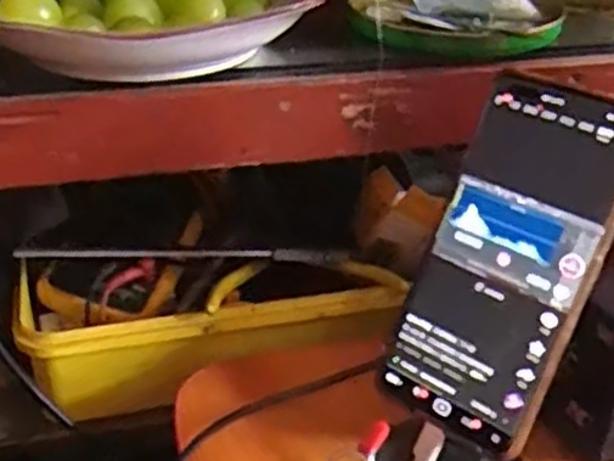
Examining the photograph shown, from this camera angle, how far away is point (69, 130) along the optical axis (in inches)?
16.52

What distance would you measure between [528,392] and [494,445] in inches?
1.13

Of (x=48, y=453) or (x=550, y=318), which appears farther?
(x=48, y=453)

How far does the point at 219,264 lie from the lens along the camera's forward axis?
23.65 inches

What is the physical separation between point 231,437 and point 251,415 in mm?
15

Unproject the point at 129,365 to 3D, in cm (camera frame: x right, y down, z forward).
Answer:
(-11.4, 8.7, 52.4)

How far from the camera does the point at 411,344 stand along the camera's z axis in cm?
39.1

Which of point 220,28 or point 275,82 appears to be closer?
point 220,28

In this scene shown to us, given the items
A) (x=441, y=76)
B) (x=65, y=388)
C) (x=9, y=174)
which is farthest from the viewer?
(x=65, y=388)

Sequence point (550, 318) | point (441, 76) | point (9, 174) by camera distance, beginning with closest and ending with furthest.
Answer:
point (550, 318) → point (9, 174) → point (441, 76)

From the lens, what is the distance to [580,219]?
351mm

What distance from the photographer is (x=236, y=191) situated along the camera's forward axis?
613mm

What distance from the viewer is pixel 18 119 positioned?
41.3cm

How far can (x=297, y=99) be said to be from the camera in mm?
449

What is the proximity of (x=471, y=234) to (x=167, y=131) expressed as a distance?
0.168 m

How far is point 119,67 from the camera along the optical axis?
0.397m

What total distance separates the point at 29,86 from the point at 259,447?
219 mm

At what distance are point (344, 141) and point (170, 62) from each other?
4.44 inches

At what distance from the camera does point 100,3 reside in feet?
1.431

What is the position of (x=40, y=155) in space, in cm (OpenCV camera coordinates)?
(-13.7, -3.9, 41.9)

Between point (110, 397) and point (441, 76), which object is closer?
point (441, 76)

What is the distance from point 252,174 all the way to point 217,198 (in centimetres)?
3.3

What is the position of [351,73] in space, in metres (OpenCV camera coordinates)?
(0.025, -0.085, 0.444)
